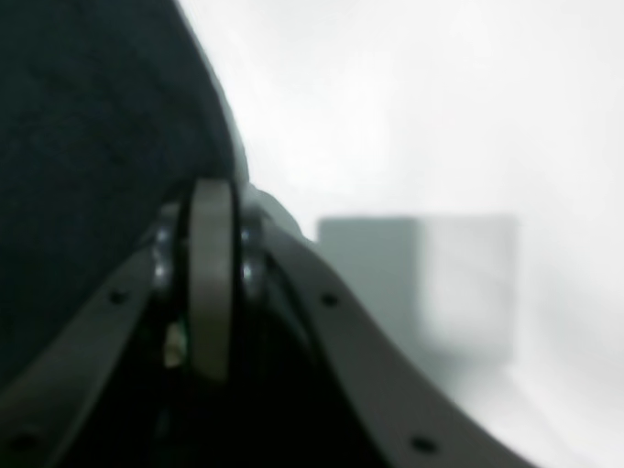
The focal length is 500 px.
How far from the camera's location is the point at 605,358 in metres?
0.115

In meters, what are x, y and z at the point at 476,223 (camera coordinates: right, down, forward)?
(0.034, -0.002, 0.116)

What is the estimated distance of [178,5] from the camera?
0.373 ft

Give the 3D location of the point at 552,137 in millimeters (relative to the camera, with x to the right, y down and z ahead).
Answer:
(48, -19, 114)

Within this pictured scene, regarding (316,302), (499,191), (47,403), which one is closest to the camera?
(47,403)

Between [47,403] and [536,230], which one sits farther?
[536,230]

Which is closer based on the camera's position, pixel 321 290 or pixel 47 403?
pixel 47 403

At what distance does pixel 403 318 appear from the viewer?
4.65 inches

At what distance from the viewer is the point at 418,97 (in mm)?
114

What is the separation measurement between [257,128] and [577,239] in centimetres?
7.1

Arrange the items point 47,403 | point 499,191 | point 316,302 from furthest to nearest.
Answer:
1. point 499,191
2. point 316,302
3. point 47,403

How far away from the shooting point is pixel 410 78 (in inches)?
4.50

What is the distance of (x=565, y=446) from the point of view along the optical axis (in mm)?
117

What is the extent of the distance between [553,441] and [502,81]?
0.077m

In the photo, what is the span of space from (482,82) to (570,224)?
0.113 feet

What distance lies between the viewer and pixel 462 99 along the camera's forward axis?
114 mm

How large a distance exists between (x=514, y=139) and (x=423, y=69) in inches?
0.93

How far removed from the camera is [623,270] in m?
0.114

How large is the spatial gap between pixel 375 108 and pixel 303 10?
0.027 metres

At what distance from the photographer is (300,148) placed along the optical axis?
11.6cm

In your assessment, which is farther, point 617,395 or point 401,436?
point 617,395

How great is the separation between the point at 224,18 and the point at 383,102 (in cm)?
4.0

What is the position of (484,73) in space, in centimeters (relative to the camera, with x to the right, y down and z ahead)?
(3.4, -3.3, 11.4)
